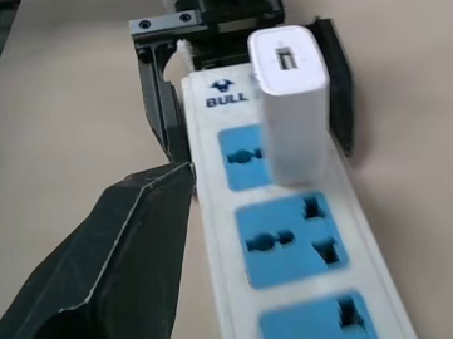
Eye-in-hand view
(1) how wide the white charger is? Tell me briefly.
Solution: The physical width of the white charger comes out to 2.4 centimeters.
(2) Length of the white charger (longest side)? Tell me briefly.
Solution: Along its longest axis, the white charger measures 6.2 centimeters.
(3) How much distance separates the camera from the white charger? Tell me briefly.
Solution: Measured from the camera, the white charger is 17.5 centimeters away.
